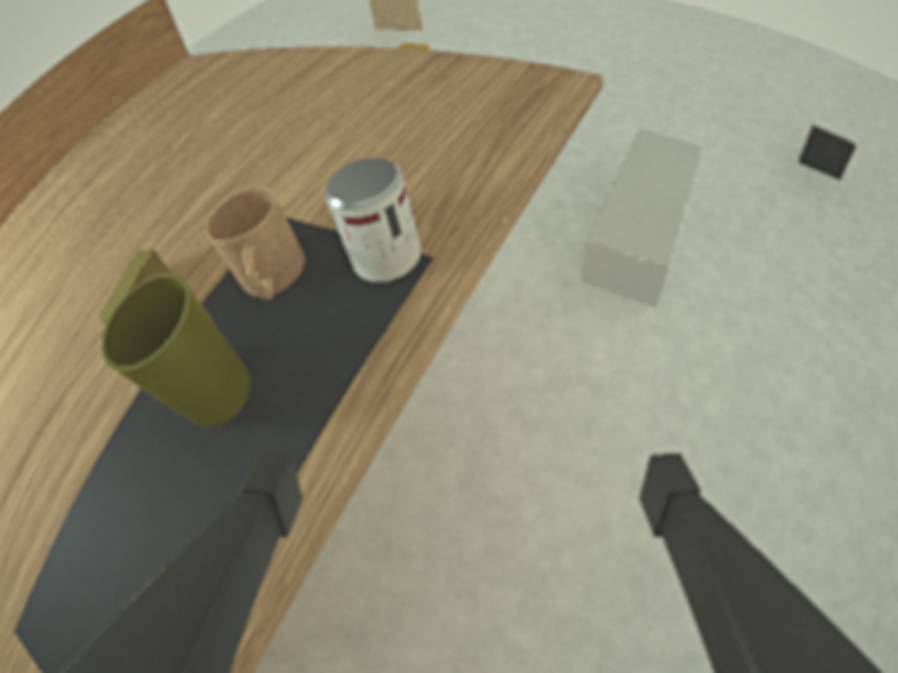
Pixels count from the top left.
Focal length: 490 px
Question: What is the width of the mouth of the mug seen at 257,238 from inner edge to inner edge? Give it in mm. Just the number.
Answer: 77

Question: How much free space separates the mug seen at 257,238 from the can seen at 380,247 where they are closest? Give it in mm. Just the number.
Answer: 62

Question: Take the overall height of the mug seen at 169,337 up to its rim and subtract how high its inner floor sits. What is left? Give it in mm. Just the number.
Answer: 126

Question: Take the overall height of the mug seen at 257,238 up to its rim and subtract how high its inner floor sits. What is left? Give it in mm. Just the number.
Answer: 83

